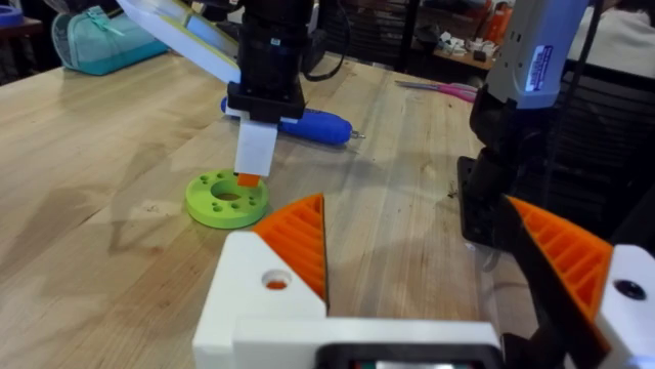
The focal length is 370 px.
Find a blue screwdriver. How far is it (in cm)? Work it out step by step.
Location: (321, 127)
Edges: (319, 141), (326, 112)
Span in pixels = sqrt((326 - 319)^2 + (141 - 112)^2) = 30 px
True span: about 4.4 cm
Depth = focal length * true span / span in pixels = 370 * 4.4 / 30 = 54.3 cm
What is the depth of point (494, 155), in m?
0.448
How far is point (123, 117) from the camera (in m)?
0.548
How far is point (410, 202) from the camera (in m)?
0.487
